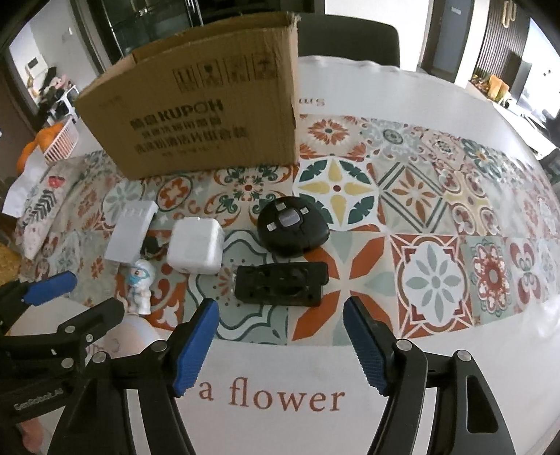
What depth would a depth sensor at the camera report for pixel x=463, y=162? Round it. 0.24 m.
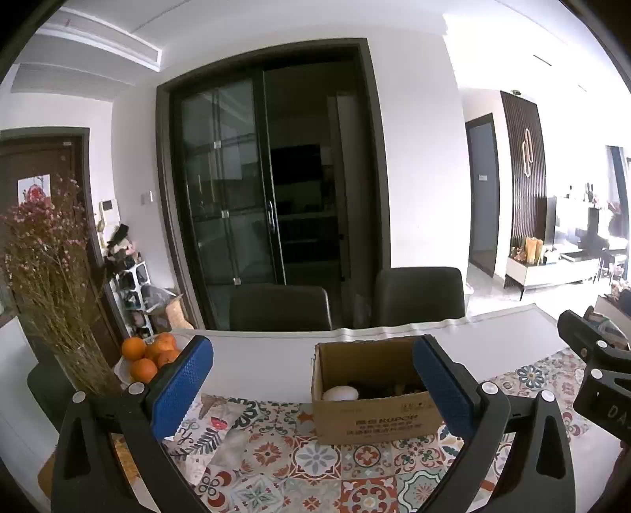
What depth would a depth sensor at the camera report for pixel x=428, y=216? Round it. 1.40 m.
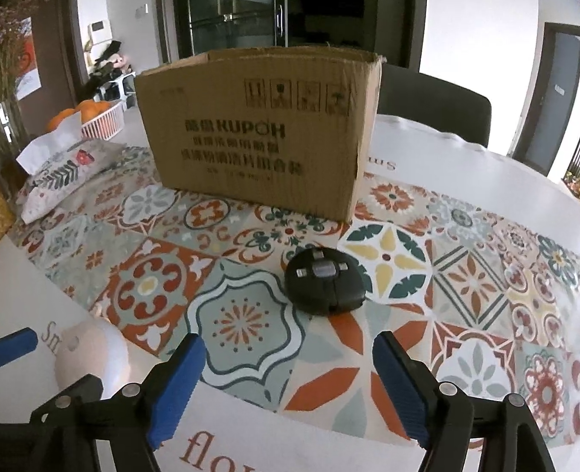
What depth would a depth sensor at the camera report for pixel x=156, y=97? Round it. 0.21 m.
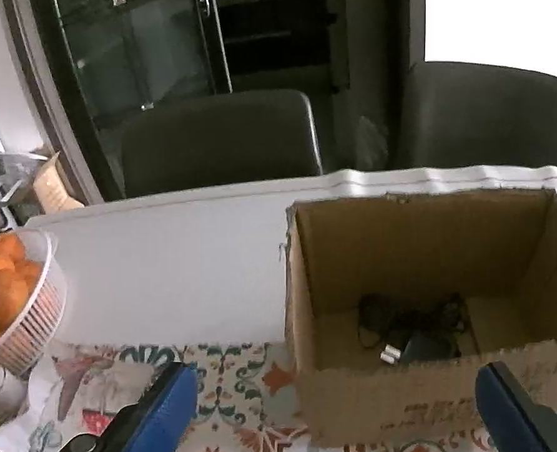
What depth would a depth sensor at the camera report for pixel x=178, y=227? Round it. 0.57 m.
